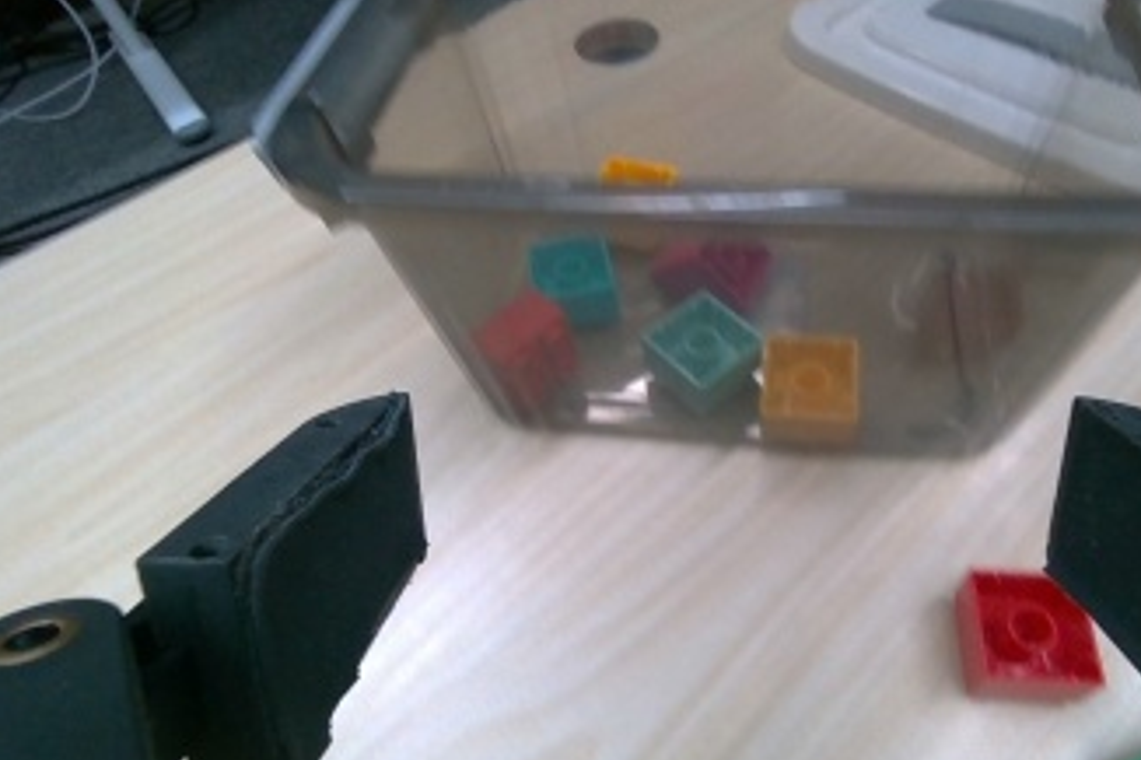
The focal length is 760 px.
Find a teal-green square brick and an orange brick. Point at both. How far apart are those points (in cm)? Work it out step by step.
Teal-green square brick: pixel (701, 344), depth ≈ 22.4 cm
Orange brick: pixel (810, 362), depth ≈ 22.6 cm
Gap in the image plane ≈ 3.3 cm
Depth gap = 22.6 - 22.4 = 0.2 cm
Straight-line distance = √(gap in the image plane² + depth gap²) = √(3.3² + 0.2²) = 3.3 cm
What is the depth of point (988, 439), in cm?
25.5
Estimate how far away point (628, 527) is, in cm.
26.2
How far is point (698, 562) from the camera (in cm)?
25.3
